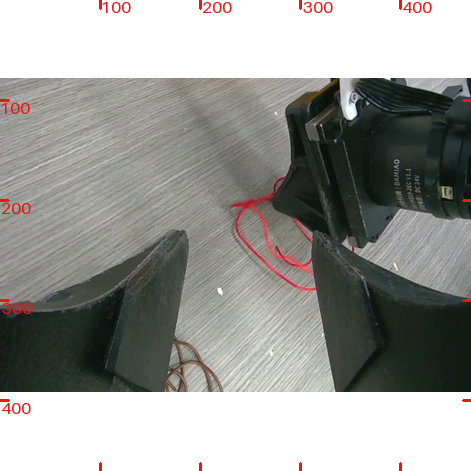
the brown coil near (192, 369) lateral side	left
